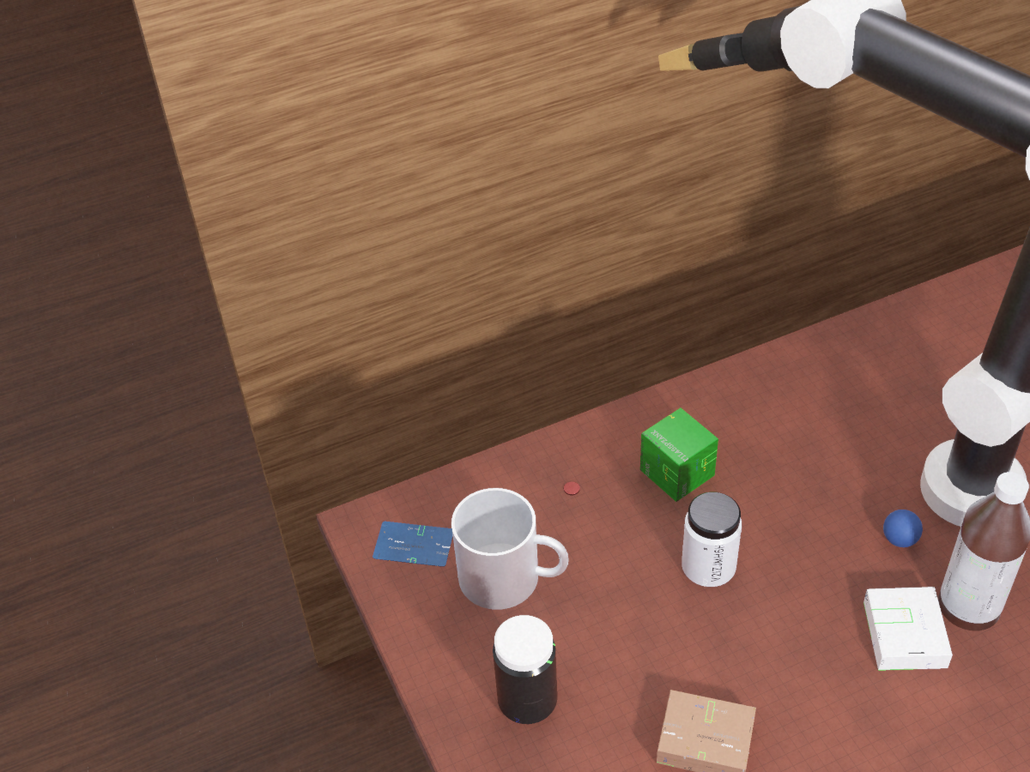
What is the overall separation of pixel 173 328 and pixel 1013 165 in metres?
1.739

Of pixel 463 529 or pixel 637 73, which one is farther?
pixel 637 73

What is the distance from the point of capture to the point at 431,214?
1809 mm

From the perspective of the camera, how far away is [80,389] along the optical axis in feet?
9.450

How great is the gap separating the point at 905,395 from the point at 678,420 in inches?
12.37

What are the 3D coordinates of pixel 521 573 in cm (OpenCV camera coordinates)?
(0.7, 20.4, 149.3)

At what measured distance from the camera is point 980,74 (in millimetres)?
1284

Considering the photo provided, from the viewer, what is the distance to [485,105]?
1.727 meters

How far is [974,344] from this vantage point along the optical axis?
5.812 ft

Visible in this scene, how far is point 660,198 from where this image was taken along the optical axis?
1.978 metres

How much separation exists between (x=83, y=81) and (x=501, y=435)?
2.044m

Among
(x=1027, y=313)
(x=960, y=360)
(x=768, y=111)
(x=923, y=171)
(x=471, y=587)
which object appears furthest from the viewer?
(x=923, y=171)

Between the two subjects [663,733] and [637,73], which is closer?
[663,733]

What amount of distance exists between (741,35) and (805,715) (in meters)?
0.733

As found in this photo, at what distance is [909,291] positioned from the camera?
184.3cm

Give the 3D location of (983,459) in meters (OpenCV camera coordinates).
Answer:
(0.517, 0.081, 1.518)

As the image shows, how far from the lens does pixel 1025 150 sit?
1.259m
